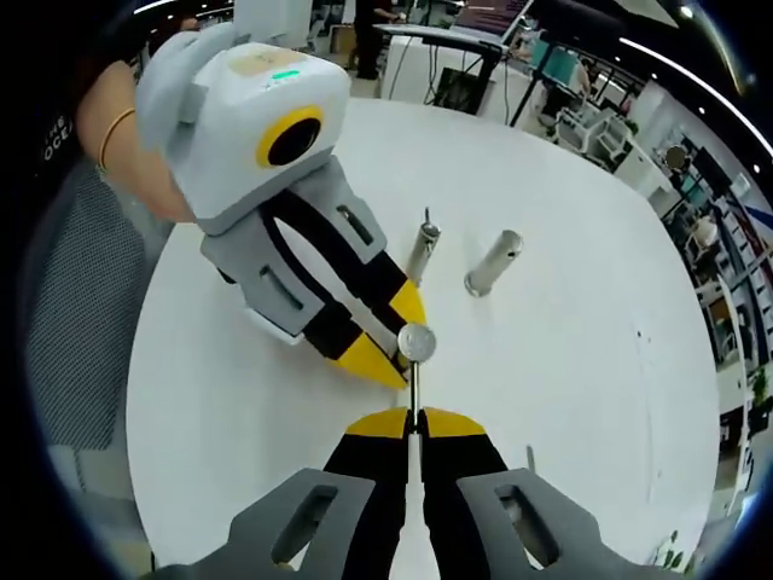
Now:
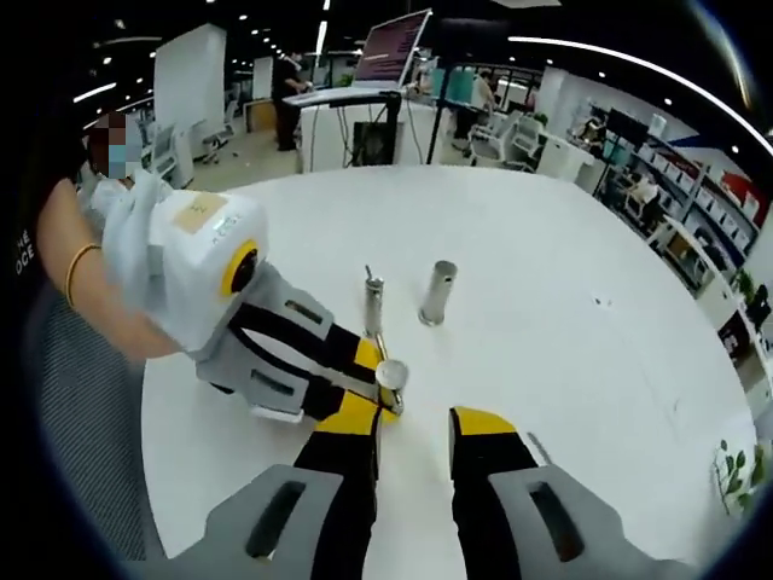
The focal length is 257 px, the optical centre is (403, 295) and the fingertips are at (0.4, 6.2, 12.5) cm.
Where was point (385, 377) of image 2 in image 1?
[408, 344]
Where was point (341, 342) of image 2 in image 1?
[383, 275]
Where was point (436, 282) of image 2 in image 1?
[497, 252]
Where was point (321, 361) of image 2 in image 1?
[352, 288]
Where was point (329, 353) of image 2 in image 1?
[364, 282]
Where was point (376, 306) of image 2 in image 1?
[423, 256]
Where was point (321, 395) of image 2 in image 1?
[332, 325]
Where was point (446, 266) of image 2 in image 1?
[512, 238]
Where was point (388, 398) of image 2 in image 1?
[404, 361]
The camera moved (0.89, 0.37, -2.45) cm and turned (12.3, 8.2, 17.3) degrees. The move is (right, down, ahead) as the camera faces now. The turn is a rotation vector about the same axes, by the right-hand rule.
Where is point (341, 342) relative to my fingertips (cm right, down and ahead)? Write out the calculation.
Match in image 1: (383, 275)
Lens distortion: too large to triangulate
Estimated depth ≈ 16.2 cm
Right of the camera ≈ -4.0 cm
Down from the camera ≈ 3.1 cm
From the fingertips = (right, down, depth) - fingertips = (-4.0, 3.1, 16.2) - (0.4, 6.2, 12.5) = (-4.4, -3.1, 3.7) cm
Would the fingertips close on that exact spot? no
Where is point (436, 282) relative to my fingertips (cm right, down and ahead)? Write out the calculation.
Match in image 1: (497, 252)
Lens distortion: too large to triangulate
Estimated depth ≈ 21.1 cm
Right of the camera = (x - centre x) * depth / focal length = (436 - 403) * 21.1 / 257 = 2.7 cm
Down from the camera = (y - centre y) * depth / focal length = (282 - 295) * 21.1 / 257 = -1.1 cm
From the fingertips = (right, down, depth) - fingertips = (2.7, -1.1, 21.1) - (0.4, 6.2, 12.5) = (2.3, -7.3, 8.6) cm
Would the fingertips close on that exact spot? no
